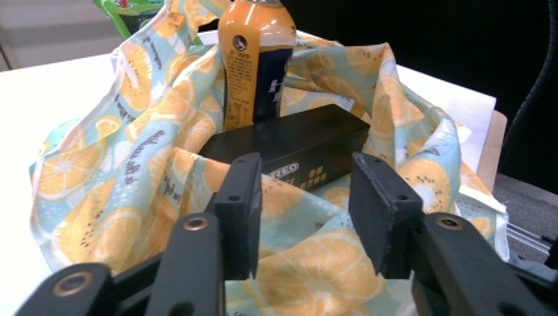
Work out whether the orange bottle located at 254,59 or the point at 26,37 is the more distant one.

The more distant is the point at 26,37.

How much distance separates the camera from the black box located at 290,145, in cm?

21.4 cm.

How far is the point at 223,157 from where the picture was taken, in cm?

It's about 19.0 cm away.

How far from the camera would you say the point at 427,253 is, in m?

About 0.066 m.

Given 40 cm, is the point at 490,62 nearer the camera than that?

no

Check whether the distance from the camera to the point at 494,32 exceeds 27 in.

yes

